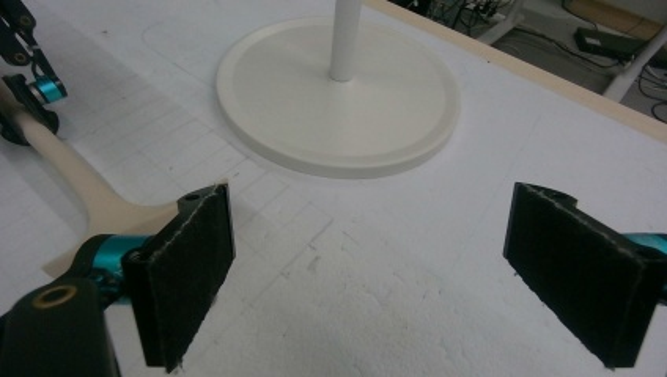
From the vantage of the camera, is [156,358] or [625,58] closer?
[156,358]

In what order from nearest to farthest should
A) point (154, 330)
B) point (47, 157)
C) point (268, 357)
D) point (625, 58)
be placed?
point (154, 330) < point (268, 357) < point (47, 157) < point (625, 58)

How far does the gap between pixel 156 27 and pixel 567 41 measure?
2.04 metres

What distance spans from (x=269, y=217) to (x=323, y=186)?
4.3 cm

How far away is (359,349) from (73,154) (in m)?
0.21

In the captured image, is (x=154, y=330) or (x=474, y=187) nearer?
(x=154, y=330)

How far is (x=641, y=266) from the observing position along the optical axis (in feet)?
0.20

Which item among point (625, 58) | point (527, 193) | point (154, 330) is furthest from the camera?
point (625, 58)

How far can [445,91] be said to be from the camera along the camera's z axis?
29.1 cm

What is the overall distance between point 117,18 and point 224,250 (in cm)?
36.2

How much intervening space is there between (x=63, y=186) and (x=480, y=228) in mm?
267

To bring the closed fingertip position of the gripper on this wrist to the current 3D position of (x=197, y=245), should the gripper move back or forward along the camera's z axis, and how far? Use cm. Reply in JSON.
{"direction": "back", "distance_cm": 3.2}

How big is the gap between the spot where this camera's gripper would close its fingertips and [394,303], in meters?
0.09

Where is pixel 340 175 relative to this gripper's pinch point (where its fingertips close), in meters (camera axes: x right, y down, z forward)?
(-0.003, -0.018, 0.122)

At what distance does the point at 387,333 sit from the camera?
176 millimetres

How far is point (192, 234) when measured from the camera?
0.258ft

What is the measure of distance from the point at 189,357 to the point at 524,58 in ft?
6.06

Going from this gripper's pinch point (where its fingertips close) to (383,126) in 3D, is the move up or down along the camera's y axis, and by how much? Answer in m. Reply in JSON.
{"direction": "up", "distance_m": 0.056}

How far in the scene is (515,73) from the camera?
34.7 centimetres

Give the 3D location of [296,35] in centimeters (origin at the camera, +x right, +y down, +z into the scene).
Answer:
(-3.4, -14.8, 32.7)

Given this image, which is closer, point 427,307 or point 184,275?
point 184,275

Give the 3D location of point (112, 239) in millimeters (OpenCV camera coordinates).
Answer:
(-49, 11, 76)

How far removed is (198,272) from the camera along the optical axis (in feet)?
0.27

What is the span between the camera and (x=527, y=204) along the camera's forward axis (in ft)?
0.30

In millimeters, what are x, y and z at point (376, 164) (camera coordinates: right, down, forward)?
(30, -17, 233)

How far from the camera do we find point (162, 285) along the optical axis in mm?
67

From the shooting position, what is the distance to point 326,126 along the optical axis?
25.2 centimetres
